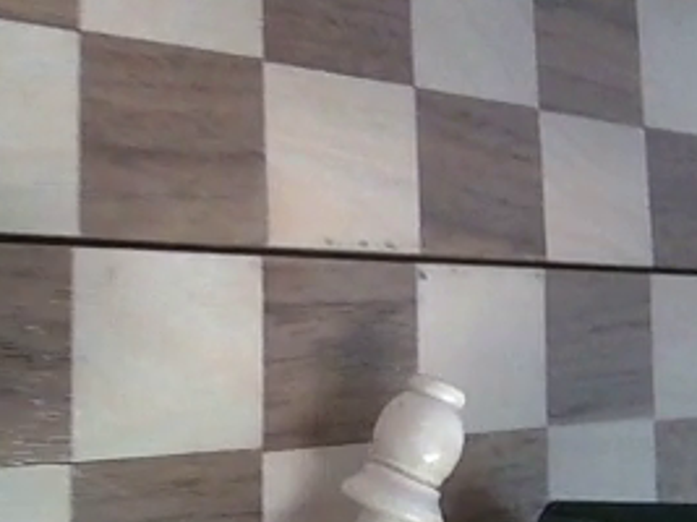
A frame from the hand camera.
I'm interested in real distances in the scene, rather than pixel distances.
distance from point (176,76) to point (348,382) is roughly 54 millimeters
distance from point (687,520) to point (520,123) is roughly 72 millimeters
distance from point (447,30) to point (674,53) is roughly 65 millimeters
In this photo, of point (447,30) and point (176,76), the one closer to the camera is point (176,76).
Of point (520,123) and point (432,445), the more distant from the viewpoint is point (520,123).
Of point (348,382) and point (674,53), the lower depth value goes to point (348,382).
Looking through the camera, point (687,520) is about 164 millimeters away.
